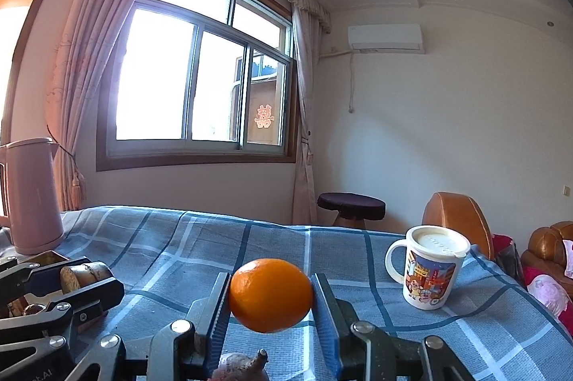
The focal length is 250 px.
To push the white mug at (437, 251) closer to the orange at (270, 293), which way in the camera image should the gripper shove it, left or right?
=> left
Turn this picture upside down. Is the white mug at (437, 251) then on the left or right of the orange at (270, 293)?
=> left
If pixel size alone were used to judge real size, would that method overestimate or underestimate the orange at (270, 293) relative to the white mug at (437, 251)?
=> overestimate
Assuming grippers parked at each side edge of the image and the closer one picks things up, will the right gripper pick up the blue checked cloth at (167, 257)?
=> no
